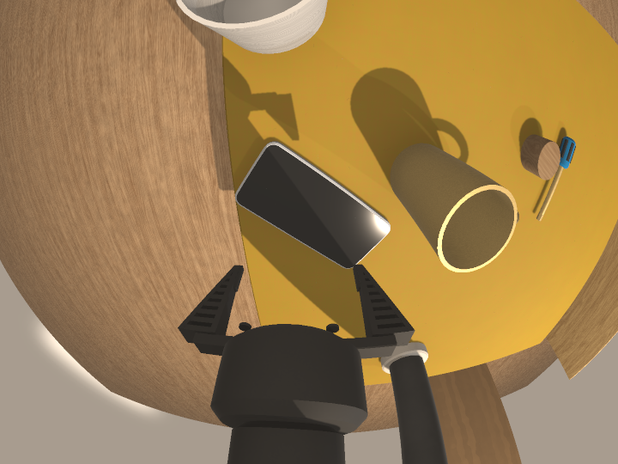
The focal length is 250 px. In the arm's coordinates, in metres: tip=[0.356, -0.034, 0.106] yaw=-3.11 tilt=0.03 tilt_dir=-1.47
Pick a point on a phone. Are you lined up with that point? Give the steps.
Phone: at (311, 206)
Spot straight below the gripper: (302, 202)
Error right in the image ≈ 0.008 m
Error up in the image ≈ -0.004 m
Image right, in the arm's axes = (cos(yaw), sin(yaw)) = (cos(-3.11), sin(-3.11)) = (-1.000, -0.032)
Image up, in the arm's axes = (-sin(yaw), cos(yaw)) = (0.032, -1.000)
Move = error right × image right + error up × image up = 0.008 × (-1.000, -0.032) + (-0.004) × (0.032, -1.000) = (-0.008, 0.004) m
Goal = tip + move = (0.356, -0.034) + (-0.008, 0.004) = (0.348, -0.030) m
Length of the move = √((-0.008)² + 0.004²) = 0.009 m
Lined up (within 0.02 m)? 0.009 < 0.02, so yes
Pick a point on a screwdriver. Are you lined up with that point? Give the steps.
Screwdriver: at (566, 160)
Spot straight below the gripper: (302, 202)
Error right in the image ≈ 0.330 m
Error up in the image ≈ 0.077 m
Image right, in the arm's axes = (cos(yaw), sin(yaw)) = (cos(-3.11), sin(-3.11)) = (-1.000, -0.032)
Image up, in the arm's axes = (-sin(yaw), cos(yaw)) = (0.032, -1.000)
Move = error right × image right + error up × image up = 0.330 × (-1.000, -0.032) + 0.077 × (0.032, -1.000) = (-0.328, -0.088) m
Goal = tip + move = (0.356, -0.034) + (-0.328, -0.088) = (0.028, -0.122) m
Length of the move = √((-0.328)² + (-0.088)²) = 0.340 m
Lined up (within 0.02 m)? 0.340 ≥ 0.02, so no
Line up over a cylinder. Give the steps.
Cylinder: at (540, 156)
Spot straight below the gripper: (302, 202)
Error right in the image ≈ 0.253 m
Error up in the image ≈ 0.073 m
Image right, in the arm's axes = (cos(yaw), sin(yaw)) = (cos(-3.11), sin(-3.11)) = (-1.000, -0.032)
Image up, in the arm's axes = (-sin(yaw), cos(yaw)) = (0.032, -1.000)
Move = error right × image right + error up × image up = 0.253 × (-1.000, -0.032) + 0.073 × (0.032, -1.000) = (-0.251, -0.081) m
Goal = tip + move = (0.356, -0.034) + (-0.251, -0.081) = (0.105, -0.115) m
Length of the move = √((-0.251)² + (-0.081)²) = 0.264 m
Lined up to begin with (within 0.02 m)? 0.264 ≥ 0.02, so no
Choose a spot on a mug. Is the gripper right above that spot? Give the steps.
Mug: at (439, 196)
Spot straight below the gripper: (302, 202)
Error right in the image ≈ 0.088 m
Error up in the image ≈ 0.043 m
Image right, in the arm's axes = (cos(yaw), sin(yaw)) = (cos(-3.11), sin(-3.11)) = (-1.000, -0.032)
Image up, in the arm's axes = (-sin(yaw), cos(yaw)) = (0.032, -1.000)
Move = error right × image right + error up × image up = 0.088 × (-1.000, -0.032) + 0.043 × (0.032, -1.000) = (-0.087, -0.046) m
Goal = tip + move = (0.356, -0.034) + (-0.087, -0.046) = (0.269, -0.080) m
Length of the move = √((-0.087)² + (-0.046)²) = 0.098 m
Lined up (within 0.02 m)? 0.098 ≥ 0.02, so no
